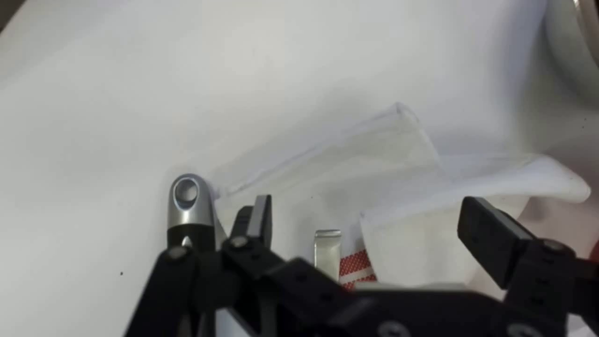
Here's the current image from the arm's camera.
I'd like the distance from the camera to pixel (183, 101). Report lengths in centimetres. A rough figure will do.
approximately 23 centimetres

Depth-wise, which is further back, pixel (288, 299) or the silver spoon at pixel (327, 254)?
the silver spoon at pixel (327, 254)

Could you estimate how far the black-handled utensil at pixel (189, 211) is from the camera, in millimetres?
approximately 208 millimetres

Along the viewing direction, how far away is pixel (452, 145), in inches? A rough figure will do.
approximately 10 inches

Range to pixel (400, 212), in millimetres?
approximately 185 millimetres

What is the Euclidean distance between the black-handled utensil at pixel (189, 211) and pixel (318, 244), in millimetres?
approximately 80 millimetres

